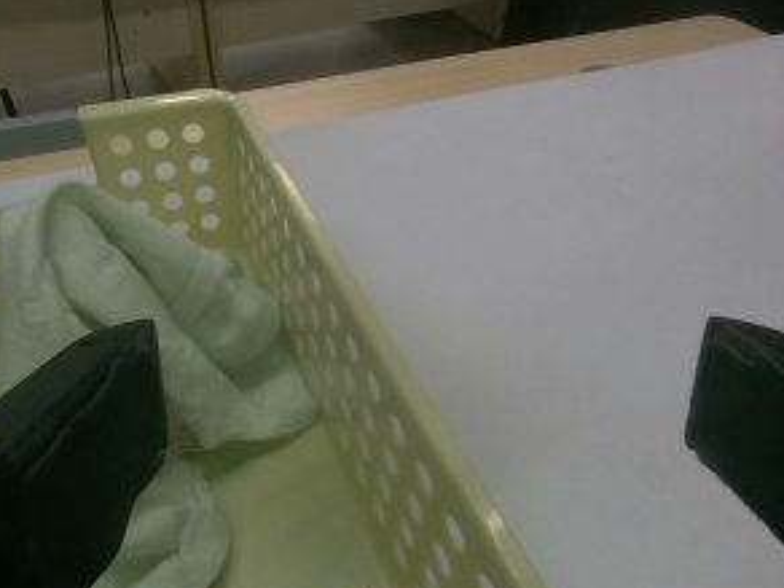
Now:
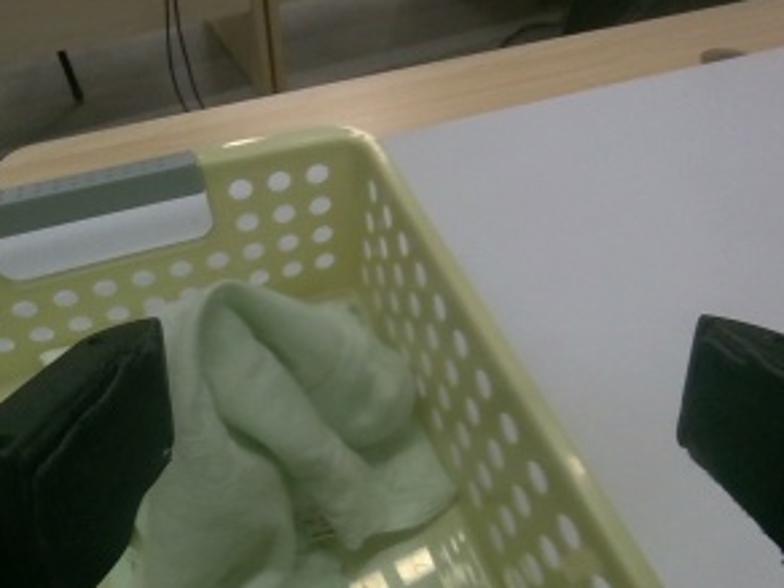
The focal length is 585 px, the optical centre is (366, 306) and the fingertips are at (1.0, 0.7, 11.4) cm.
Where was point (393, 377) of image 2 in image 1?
[252, 300]
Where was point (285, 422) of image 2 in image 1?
[132, 310]
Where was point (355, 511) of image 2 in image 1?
[208, 409]
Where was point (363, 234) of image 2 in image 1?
[240, 193]
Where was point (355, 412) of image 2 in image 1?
[219, 331]
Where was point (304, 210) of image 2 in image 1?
[185, 169]
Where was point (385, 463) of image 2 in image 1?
[254, 388]
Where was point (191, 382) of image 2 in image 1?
[33, 256]
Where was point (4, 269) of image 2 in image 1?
out of view
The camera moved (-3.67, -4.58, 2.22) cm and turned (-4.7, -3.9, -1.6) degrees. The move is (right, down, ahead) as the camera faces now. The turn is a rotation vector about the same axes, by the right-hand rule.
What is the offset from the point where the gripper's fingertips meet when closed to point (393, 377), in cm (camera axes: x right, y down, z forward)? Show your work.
Same point in image 1: (252, 300)
Lens distortion: small
Without the rotation = (252, 300) rotated by (4.7, 3.9, 1.6) degrees = (293, 250)
Shift in y = 250 − 377 = -127 px
Pixels from centre = 250 − 306 = -56 px
Depth = (focal length × move down − pixels from centre × move ahead) ÷ shift = (585 × (-4.58) − (-56) × 2.22) ÷ (-127) = (-2679.3 − (-124.32)) ÷ (-127) = -2554.98 ÷ (-127) = 20.1 cm
Right of the camera = (x − centre x) × depth ÷ focal length = (393 − 366) × 20.1 ÷ 585 = 0.9 cm
Down from the camera = (y − centre y) × depth ÷ focal length = (377 − 306) × 20.1 ÷ 585 = 2.4 cm
Offset = (right, down, depth) − fingertips = (0.9, 2.4, 20.1) − (1.0, 0.7, 11.4) = (-0.1, 1.7, 8.7) cm
Between the fingers? no
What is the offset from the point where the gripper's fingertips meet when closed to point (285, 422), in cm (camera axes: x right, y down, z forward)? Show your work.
Same point in image 1: (132, 310)
Lens distortion: small
Without the rotation = (132, 310) rotated by (4.7, 3.9, 1.6) degrees = (177, 257)
Shift in y = 257 − 422 = -165 px
Pixels from centre = 257 − 306 = -49 px
Depth = (focal length × move down − pixels from centre × move ahead) ÷ shift = (585 × (-4.58) − (-49) × 2.22) ÷ (-165) = (-2679.3 − (-108.78)) ÷ (-165) = -2570.52 ÷ (-165) = 15.6 cm
Right of the camera = (x − centre x) × depth ÷ focal length = (285 − 366) × 15.6 ÷ 585 = -2.2 cm
Down from the camera = (y − centre y) × depth ÷ focal length = (422 − 306) × 15.6 ÷ 585 = 3.1 cm
Offset = (right, down, depth) − fingertips = (-2.2, 3.1, 15.6) − (1.0, 0.7, 11.4) = (-3.2, 2.4, 4.2) cm
Between the fingers? no
